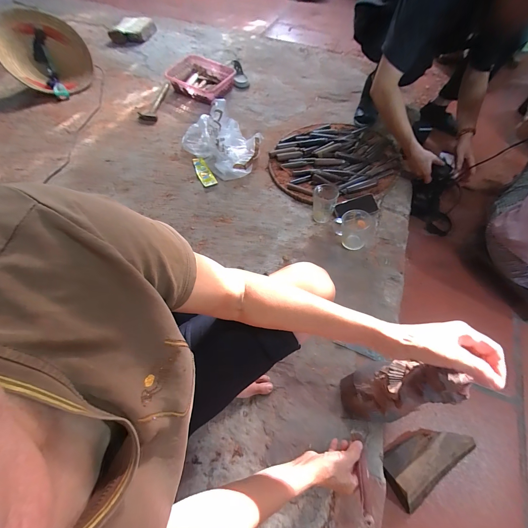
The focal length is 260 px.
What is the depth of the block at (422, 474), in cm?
61.6
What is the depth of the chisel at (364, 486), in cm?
46.0
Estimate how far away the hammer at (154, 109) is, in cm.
117.6
